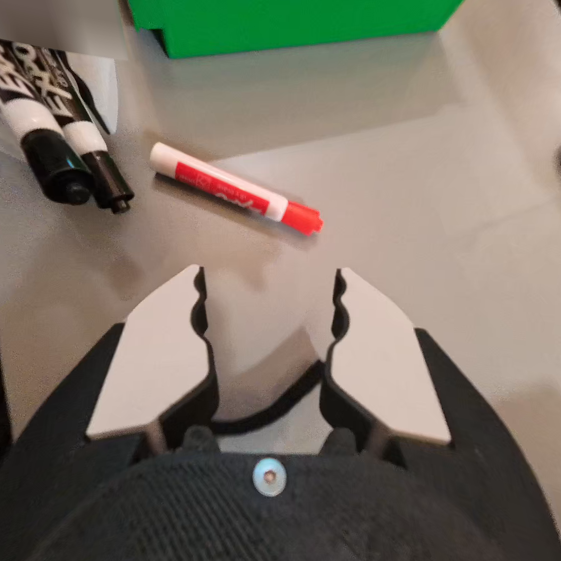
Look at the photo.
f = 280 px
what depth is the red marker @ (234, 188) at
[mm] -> It's about 185 millimeters away.
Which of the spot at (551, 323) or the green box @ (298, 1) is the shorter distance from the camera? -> Going with the green box @ (298, 1).
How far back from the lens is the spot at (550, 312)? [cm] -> Roughly 23.9 centimeters from the viewpoint.
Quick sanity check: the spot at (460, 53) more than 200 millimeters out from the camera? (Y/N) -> Y
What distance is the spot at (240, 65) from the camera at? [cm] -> 22.8 centimeters or so.
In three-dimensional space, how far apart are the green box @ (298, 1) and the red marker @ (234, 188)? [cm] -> About 14.8 centimeters apart.
